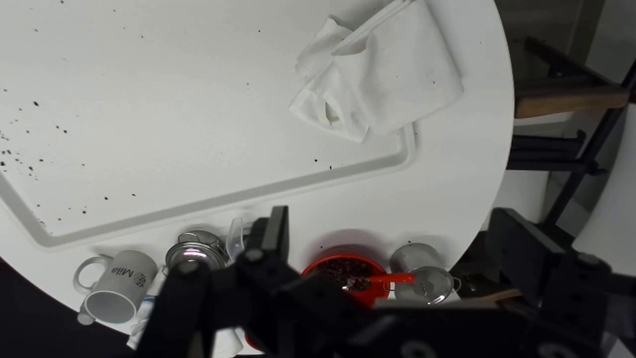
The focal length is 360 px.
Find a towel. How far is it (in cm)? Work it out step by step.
Pixel: (392, 69)
Edges: (296, 94), (449, 47)
Size in the image = √((449 - 296)² + (94 - 47)²) = 160 px
Actual size ≈ 20.5 cm
Distance from the camera = focal length · actual size / size in the image = 360 · 20.5 / 160 = 46.1 cm
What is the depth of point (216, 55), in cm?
48.2
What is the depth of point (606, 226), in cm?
89.7
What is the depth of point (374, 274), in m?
0.64
